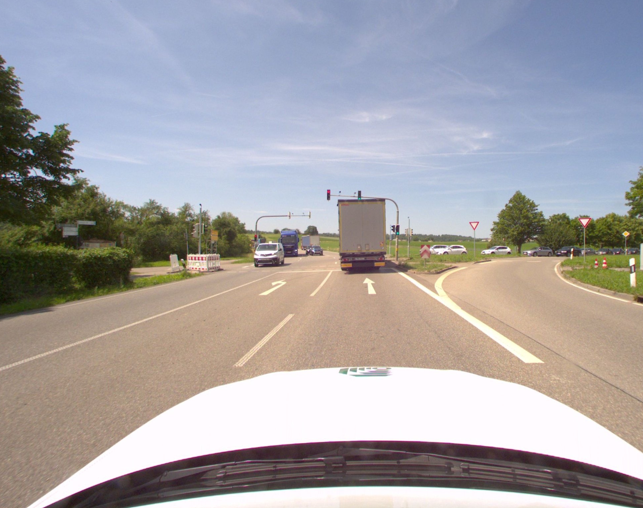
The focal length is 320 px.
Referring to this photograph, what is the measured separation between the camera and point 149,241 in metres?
34.6

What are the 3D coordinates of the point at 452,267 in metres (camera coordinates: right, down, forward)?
(7.97, 0.83, 18.67)

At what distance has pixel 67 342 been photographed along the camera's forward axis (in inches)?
235

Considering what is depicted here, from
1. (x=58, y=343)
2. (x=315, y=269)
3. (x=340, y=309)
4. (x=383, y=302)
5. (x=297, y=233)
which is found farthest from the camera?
(x=297, y=233)

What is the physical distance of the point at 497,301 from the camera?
8259 mm

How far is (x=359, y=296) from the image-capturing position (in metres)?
9.77

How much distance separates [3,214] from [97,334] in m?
15.9

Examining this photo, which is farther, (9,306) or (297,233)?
(297,233)

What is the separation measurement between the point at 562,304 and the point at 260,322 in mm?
7561

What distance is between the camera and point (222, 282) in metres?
14.8

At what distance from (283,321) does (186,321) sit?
6.56 ft

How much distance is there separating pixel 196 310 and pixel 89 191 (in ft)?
85.0

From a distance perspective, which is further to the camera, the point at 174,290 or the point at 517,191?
the point at 517,191

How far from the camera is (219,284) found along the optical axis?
1445 centimetres

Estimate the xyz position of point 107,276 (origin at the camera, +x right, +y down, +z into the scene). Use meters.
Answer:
(-8.37, 0.87, 14.01)

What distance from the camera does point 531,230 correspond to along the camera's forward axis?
4946 centimetres

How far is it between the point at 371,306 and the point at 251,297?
12.5 ft

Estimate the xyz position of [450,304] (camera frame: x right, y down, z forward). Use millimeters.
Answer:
(3334, 1279, 7959)

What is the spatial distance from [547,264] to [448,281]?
16.1 m

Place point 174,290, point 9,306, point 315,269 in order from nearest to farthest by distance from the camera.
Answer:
1. point 9,306
2. point 174,290
3. point 315,269

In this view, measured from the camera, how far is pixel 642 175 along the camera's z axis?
2618 centimetres

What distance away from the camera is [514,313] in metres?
6.70
